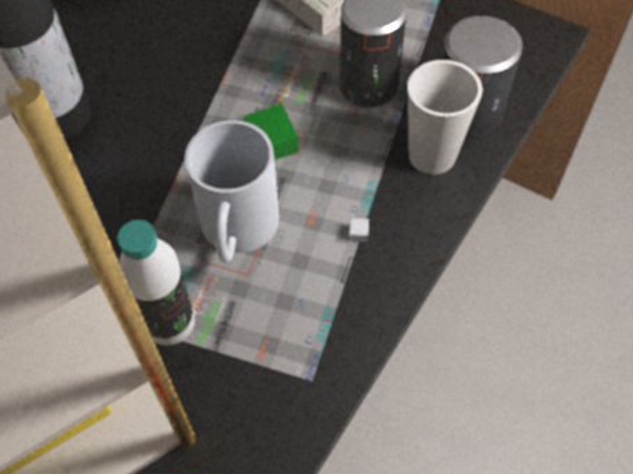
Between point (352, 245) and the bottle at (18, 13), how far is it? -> 39.0cm
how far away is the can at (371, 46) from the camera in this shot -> 84.5cm
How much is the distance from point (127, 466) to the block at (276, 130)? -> 37.2cm
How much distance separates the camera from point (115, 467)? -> 72.7cm
